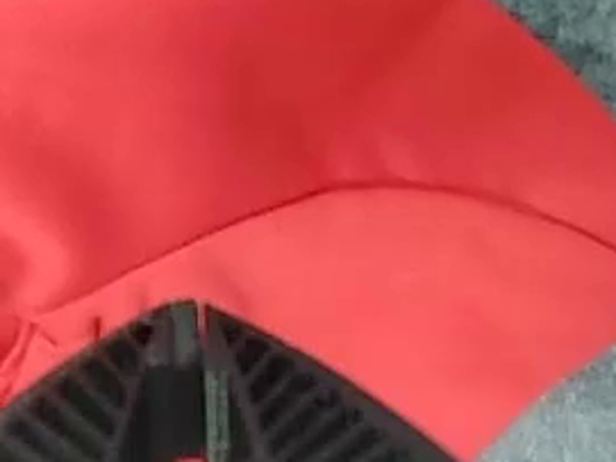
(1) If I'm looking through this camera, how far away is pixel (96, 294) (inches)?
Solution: I'd say 6.5 inches.
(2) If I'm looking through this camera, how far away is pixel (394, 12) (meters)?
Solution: It's roughly 0.179 meters from the lens.
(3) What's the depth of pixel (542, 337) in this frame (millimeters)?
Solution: Around 215 millimeters.
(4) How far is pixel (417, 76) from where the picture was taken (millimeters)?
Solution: Around 190 millimeters.
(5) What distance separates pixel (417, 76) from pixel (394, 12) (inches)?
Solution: About 0.6 inches.
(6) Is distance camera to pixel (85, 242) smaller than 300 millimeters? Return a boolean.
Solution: True
